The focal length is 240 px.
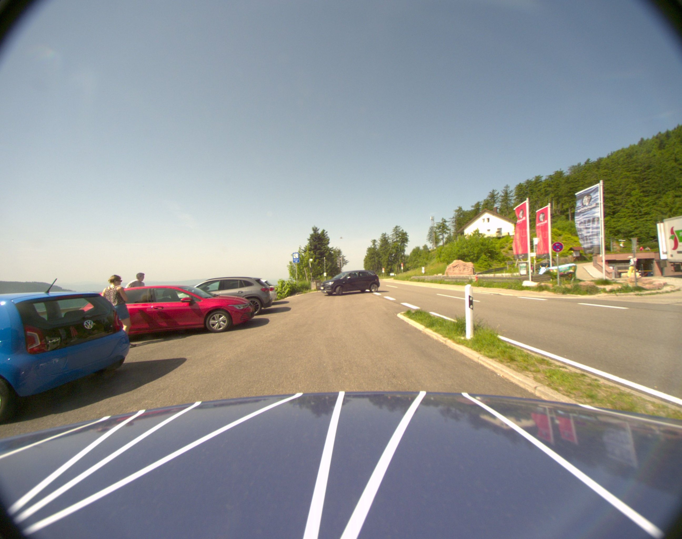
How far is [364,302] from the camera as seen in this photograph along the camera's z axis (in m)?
12.5

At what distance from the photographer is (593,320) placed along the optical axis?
7274mm

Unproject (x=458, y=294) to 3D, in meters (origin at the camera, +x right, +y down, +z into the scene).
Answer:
(8.10, 1.54, 16.66)

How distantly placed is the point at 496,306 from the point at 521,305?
56.9 inches

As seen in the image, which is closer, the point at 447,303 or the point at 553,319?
the point at 553,319

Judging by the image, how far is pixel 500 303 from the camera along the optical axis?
1145cm

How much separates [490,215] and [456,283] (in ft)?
137

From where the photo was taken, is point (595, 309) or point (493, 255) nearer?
point (595, 309)

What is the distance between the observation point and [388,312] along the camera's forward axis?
30.6ft

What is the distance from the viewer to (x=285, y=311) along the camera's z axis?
1089 centimetres

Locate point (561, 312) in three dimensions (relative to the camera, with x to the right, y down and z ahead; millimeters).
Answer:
(7903, 1461, 8629)

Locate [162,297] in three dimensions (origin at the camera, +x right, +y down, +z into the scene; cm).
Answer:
(-533, 74, 711)

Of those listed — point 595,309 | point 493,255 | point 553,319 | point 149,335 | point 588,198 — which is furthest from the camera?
point 493,255

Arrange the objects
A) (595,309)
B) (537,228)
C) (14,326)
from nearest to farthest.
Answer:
(14,326) → (595,309) → (537,228)

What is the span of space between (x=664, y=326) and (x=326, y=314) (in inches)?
379

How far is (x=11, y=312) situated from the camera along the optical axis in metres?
2.94

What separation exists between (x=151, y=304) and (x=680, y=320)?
15.0m

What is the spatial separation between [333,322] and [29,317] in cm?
613

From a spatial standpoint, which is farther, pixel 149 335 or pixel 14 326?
pixel 149 335

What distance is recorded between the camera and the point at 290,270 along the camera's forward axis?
84.1 feet

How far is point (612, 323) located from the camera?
22.4ft

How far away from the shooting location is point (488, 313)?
8734 mm

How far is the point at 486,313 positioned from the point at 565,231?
6138 centimetres
